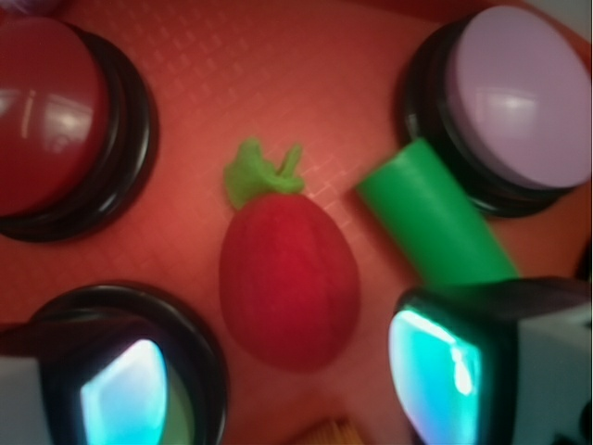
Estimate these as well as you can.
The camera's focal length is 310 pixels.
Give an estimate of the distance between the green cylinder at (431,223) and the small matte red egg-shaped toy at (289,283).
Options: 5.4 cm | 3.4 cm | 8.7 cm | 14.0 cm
5.4 cm

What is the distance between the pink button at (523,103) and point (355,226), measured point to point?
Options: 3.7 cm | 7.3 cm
7.3 cm

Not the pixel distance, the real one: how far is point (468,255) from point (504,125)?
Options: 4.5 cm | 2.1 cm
4.5 cm

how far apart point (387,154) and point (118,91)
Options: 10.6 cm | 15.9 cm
10.6 cm

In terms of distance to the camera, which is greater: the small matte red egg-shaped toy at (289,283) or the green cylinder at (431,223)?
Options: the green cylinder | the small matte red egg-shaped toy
the green cylinder

